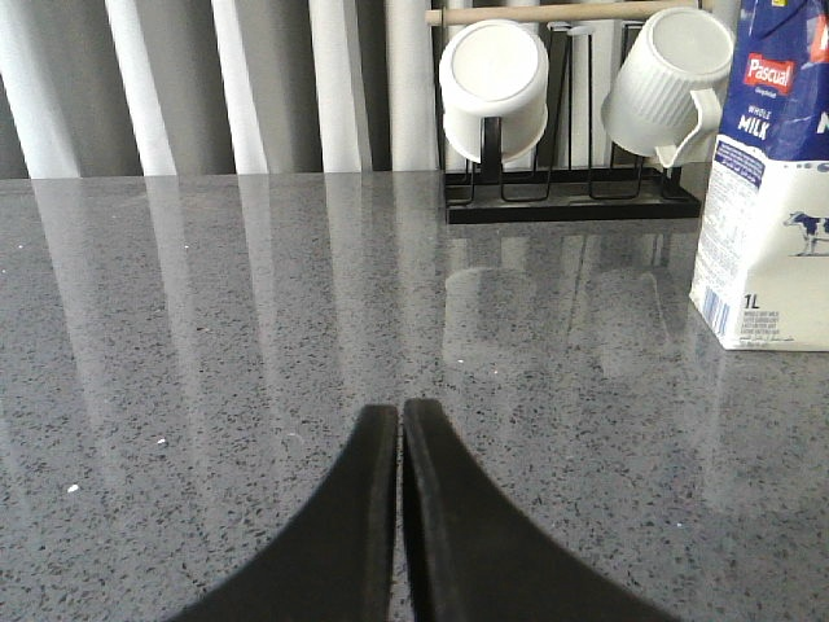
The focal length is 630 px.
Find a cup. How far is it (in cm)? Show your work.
Pixel: (494, 64)
Edges: (442, 91), (545, 91)
Size in the image = 545 − 442 = 103 px
Physical size ≈ 8.1 cm
Distance = focal length × physical size ÷ size in the image = 630 × 8.1 ÷ 103 = 49.5 cm
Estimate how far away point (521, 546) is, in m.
0.070
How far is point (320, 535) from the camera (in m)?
0.072
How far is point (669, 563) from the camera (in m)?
0.225
